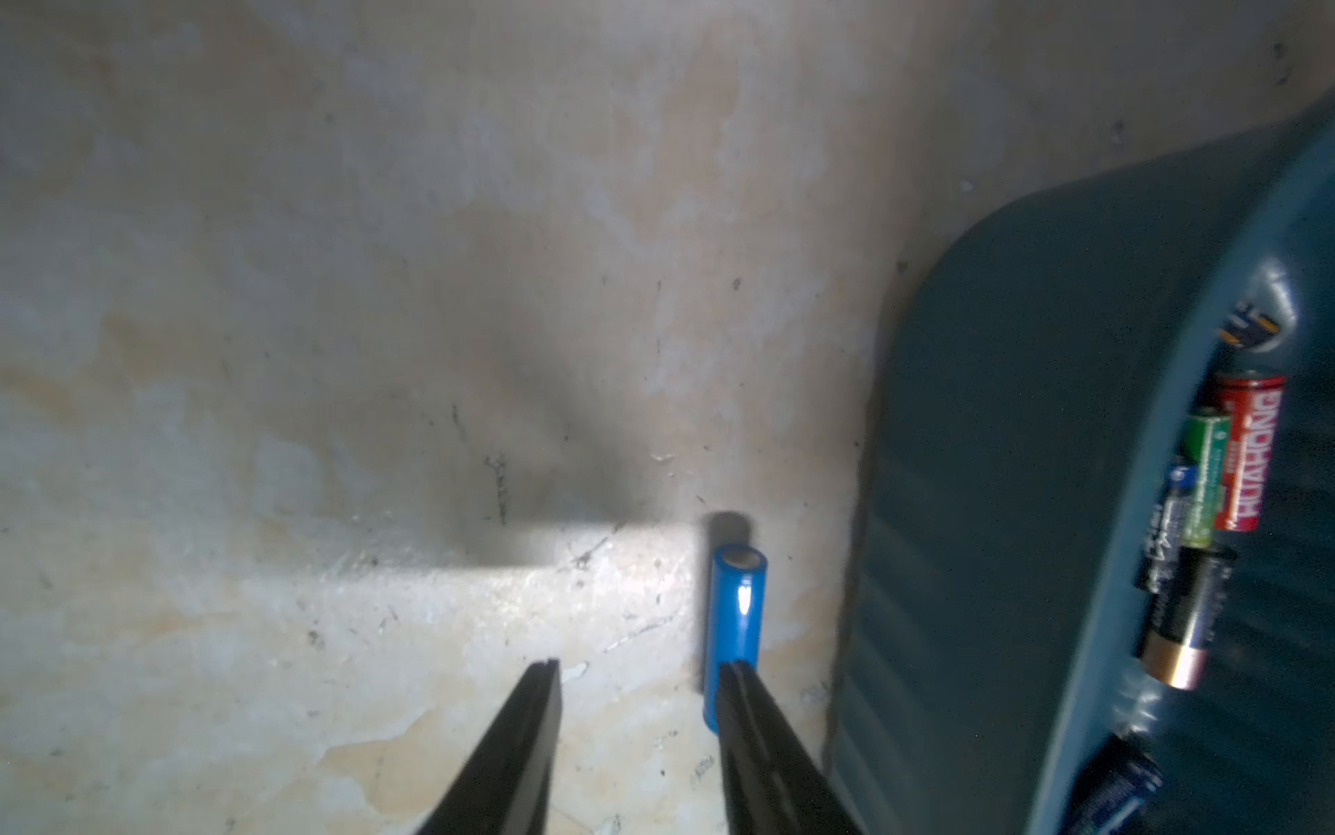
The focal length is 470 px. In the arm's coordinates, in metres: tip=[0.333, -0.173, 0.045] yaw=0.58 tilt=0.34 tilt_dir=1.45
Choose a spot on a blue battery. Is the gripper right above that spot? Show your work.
Blue battery: pixel (738, 607)
Going straight down, the gripper lands at: (629, 596)
Gap right in the picture ≈ 0.026 m
Gap up in the picture ≈ 0.001 m
Picture right, in the arm's axes = (cos(yaw), sin(yaw)) = (cos(0.58), sin(0.58)) = (0.836, 0.548)
Picture up, in the arm's axes = (-sin(yaw), cos(yaw)) = (-0.548, 0.836)
Move = gap right × picture right + gap up × picture up = 0.026 × (0.836, 0.548) + 0.001 × (-0.548, 0.836) = (0.021, 0.015) m
Target = tip + move = (0.333, -0.173) + (0.021, 0.015) = (0.354, -0.158) m
Length of the move = √(0.021² + 0.015²) = 0.026 m
Lined up (within 0.02 m)? 0.026 ≥ 0.02, so no
